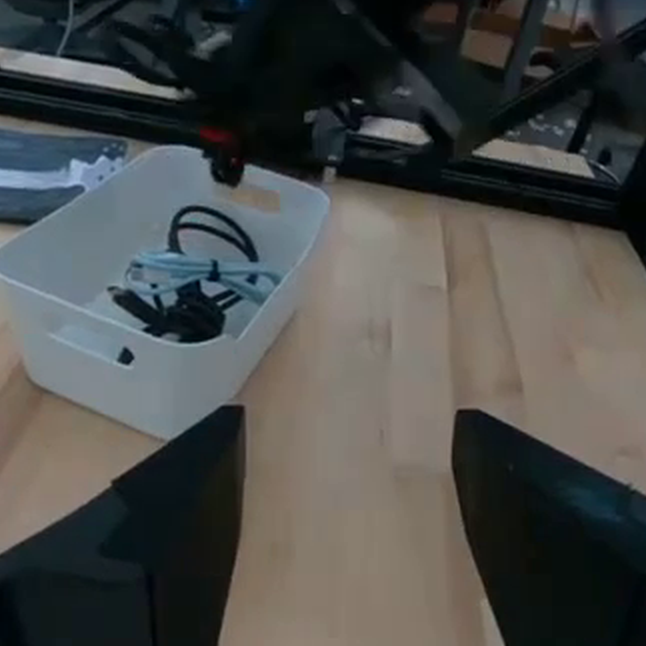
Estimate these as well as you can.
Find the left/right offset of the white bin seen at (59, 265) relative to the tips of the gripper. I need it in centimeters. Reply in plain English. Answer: Measured left/right from the fingertips, the white bin seen at (59, 265) sits 15.9 cm left.
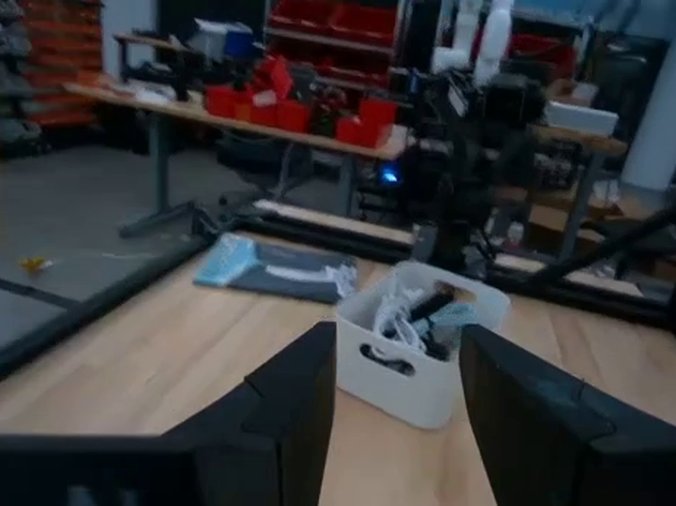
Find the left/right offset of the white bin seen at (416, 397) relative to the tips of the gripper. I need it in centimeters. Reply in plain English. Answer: Measured left/right from the fingertips, the white bin seen at (416, 397) sits 3.7 cm right.
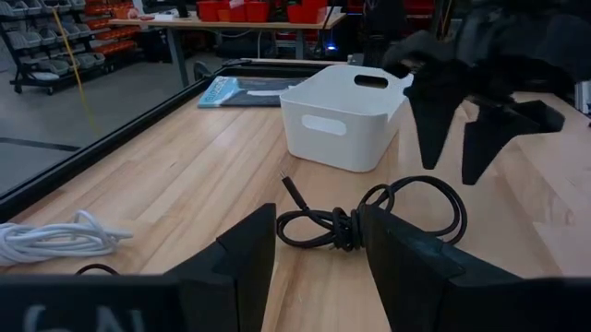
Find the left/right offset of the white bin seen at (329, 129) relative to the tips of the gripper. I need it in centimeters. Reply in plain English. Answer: Measured left/right from the fingertips, the white bin seen at (329, 129) sits 2.8 cm right.
